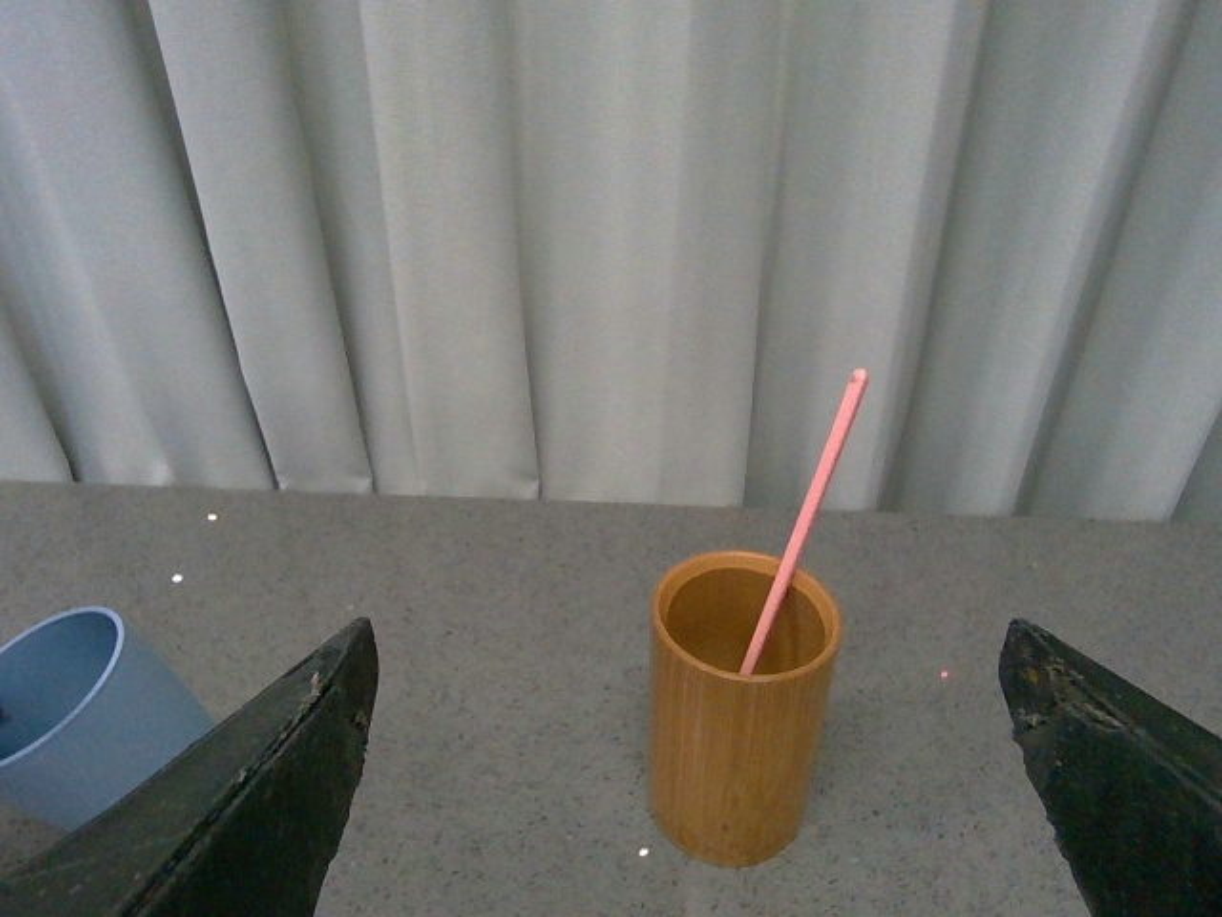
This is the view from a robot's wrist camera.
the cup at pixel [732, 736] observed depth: 31.3 cm
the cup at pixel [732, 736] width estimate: 7.3 cm
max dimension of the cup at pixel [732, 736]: 14.8 cm
